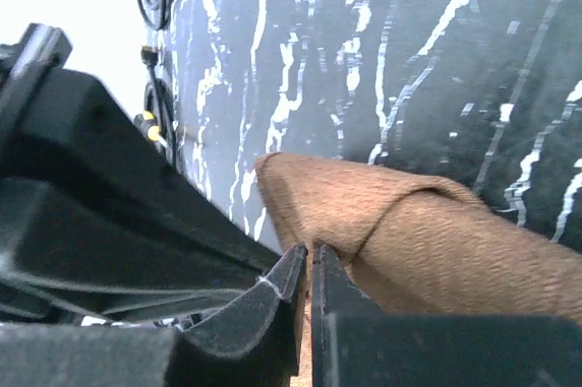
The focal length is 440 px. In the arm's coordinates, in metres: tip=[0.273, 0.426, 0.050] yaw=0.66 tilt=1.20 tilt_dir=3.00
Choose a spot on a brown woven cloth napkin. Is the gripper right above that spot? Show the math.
Brown woven cloth napkin: at (439, 258)
Spot straight below the gripper: (307, 254)
Error right in the picture: about 0.048 m
Error up in the picture: about 0.008 m
Picture right, in the arm's axes = (cos(yaw), sin(yaw)) = (cos(0.66), sin(0.66)) = (0.790, 0.613)
Picture up, in the arm's axes = (-sin(yaw), cos(yaw)) = (-0.613, 0.790)
Move = error right * picture right + error up * picture up = 0.048 * (0.790, 0.613) + 0.008 * (-0.613, 0.790) = (0.033, 0.036) m
New position = tip + move = (0.273, 0.426) + (0.033, 0.036) = (0.306, 0.462) m
Length of the move = sqrt(0.033^2 + 0.036^2) = 0.049 m
Lined up (within 0.02 m)? 0.049 >= 0.02, so no
